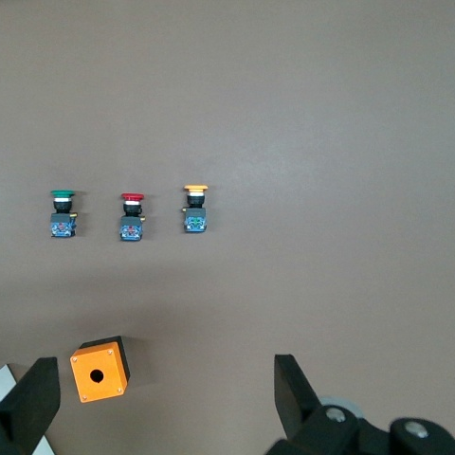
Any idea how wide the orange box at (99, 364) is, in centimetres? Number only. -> 8.3
